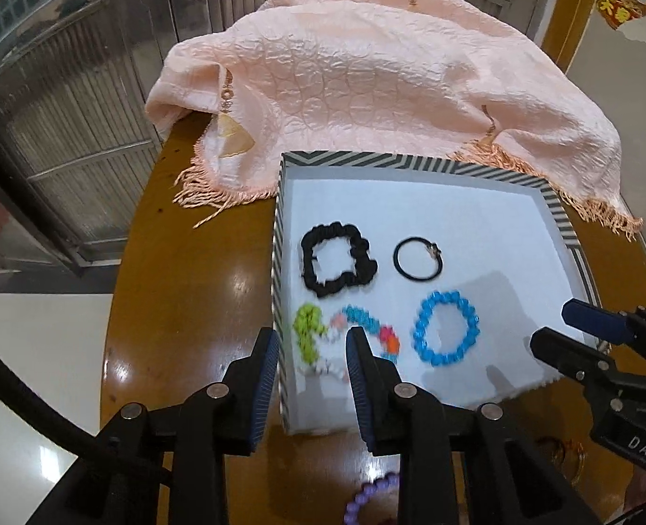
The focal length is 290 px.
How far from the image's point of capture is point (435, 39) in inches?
11.64

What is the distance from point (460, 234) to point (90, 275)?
1450 mm

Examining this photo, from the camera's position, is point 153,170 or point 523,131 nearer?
point 153,170

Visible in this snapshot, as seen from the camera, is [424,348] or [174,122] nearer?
[424,348]

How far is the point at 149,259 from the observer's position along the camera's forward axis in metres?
0.23

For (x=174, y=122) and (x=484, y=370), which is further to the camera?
(x=174, y=122)

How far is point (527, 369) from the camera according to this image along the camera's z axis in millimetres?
202

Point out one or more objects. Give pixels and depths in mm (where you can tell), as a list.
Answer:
- purple bead bracelet (356, 506)
- multicolour bead bracelet (309, 327)
- crumpled pink fringed cloth (361, 86): 273 mm
- blue bead bracelet (420, 332)
- striped-rimmed tray (408, 164): 266 mm
- round brown table (200, 299): 220 mm

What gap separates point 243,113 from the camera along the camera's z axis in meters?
0.24

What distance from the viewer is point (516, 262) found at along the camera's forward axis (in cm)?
25.3

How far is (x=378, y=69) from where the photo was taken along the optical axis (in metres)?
0.25

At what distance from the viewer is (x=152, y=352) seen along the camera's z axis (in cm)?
19.5

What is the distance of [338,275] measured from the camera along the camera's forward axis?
232 millimetres

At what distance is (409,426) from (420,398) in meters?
0.01

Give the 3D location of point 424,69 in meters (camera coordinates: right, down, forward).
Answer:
(0.113, -0.209, 0.251)

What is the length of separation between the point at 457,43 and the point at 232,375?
1.591 feet

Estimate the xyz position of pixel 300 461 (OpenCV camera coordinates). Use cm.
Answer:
(-1.5, 13.9, 16.8)

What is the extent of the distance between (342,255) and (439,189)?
13.9cm
